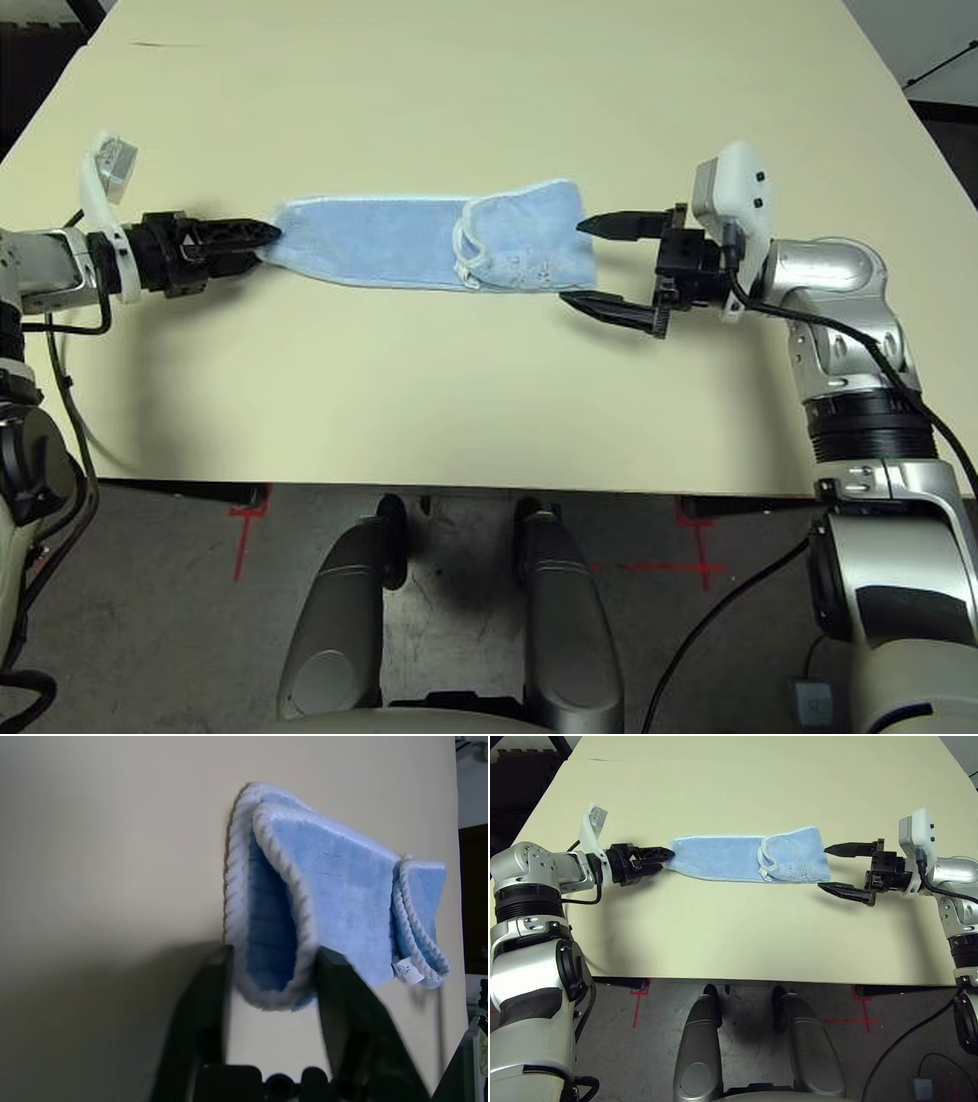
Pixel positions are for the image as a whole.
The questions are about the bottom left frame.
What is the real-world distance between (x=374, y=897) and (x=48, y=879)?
21.2 centimetres

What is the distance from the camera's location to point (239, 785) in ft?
0.481

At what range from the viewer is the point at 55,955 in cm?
9.2

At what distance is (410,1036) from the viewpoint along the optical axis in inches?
12.58

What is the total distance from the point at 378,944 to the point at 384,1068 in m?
0.185

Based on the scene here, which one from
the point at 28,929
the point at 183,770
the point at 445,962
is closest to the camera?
the point at 28,929

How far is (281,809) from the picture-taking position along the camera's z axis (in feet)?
0.475

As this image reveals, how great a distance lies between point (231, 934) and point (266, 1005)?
0.125 ft

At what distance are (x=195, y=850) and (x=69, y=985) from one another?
70 millimetres

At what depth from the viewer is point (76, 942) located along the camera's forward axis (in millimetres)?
96

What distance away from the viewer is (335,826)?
18.0 centimetres

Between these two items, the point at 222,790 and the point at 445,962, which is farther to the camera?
the point at 445,962

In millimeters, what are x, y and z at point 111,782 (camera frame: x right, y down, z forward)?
(-46, -48, 104)

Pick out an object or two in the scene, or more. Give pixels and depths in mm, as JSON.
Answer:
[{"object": "small white loop tag", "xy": [405, 972], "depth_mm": 247}]

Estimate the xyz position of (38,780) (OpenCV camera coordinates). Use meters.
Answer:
(-0.062, -0.042, 0.090)

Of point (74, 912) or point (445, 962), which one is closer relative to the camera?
point (74, 912)

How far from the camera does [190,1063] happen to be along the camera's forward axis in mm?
63

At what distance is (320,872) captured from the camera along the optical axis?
0.580ft
